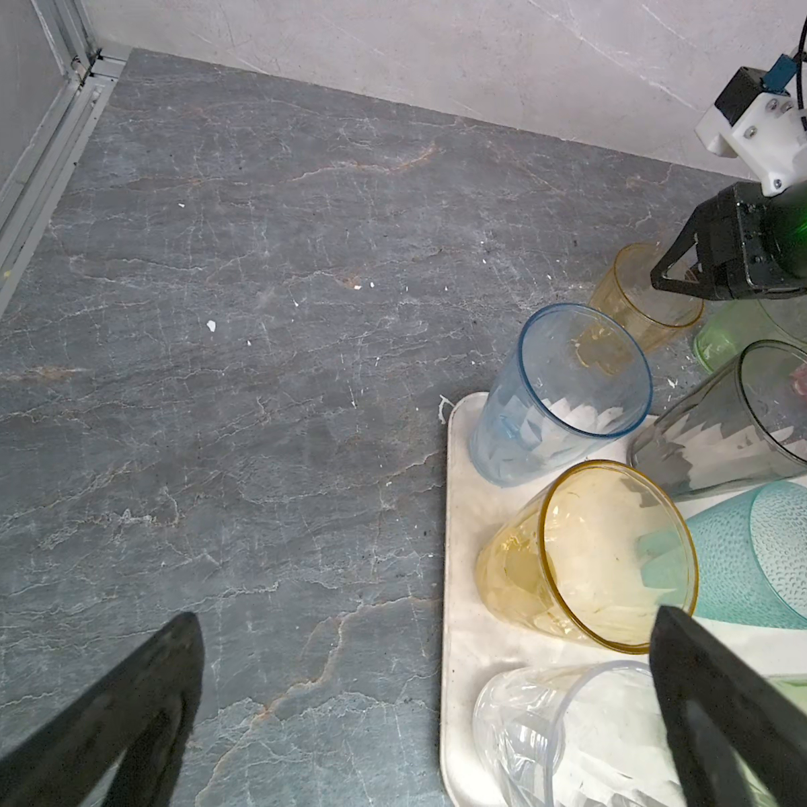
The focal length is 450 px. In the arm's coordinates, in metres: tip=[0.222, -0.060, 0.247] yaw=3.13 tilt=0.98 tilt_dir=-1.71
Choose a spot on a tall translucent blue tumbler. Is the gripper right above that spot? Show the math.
Tall translucent blue tumbler: pixel (530, 413)
Where the gripper would land: (355, 648)
Gap right in the image ≈ 0.083 m
Gap up in the image ≈ 0.108 m
Image right, in the arm's axes = (cos(yaw), sin(yaw)) = (cos(3.13), sin(3.13)) = (-1.000, 0.012)
Image up, in the arm's axes = (-sin(yaw), cos(yaw)) = (-0.012, -1.000)
Move = gap right × image right + gap up × image up = 0.083 × (-1.000, 0.012) + 0.108 × (-0.012, -1.000) = (-0.084, -0.107) m
New position = tip + move = (0.222, -0.060) + (-0.084, -0.107) = (0.138, -0.167) m
Length of the move = √((-0.084)² + (-0.107)²) = 0.136 m
Lined up (within 0.02 m)? 0.136 ≥ 0.02, so no
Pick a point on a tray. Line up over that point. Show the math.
Tray: pixel (485, 648)
Where the gripper would land: (355, 648)
Gap right in the image ≈ 0.090 m
Gap up in the image ≈ -0.001 m
Image right, in the arm's axes = (cos(yaw), sin(yaw)) = (cos(3.13), sin(3.13)) = (-1.000, 0.012)
Image up, in the arm's axes = (-sin(yaw), cos(yaw)) = (-0.012, -1.000)
Move = gap right × image right + gap up × image up = 0.090 × (-1.000, 0.012) + (-0.001) × (-0.012, -1.000) = (-0.090, 0.002) m
New position = tip + move = (0.222, -0.060) + (-0.090, 0.002) = (0.132, -0.058) m
Length of the move = √((-0.090)² + 0.002²) = 0.090 m
Lined up already (within 0.02 m)? 0.090 ≥ 0.02, so no
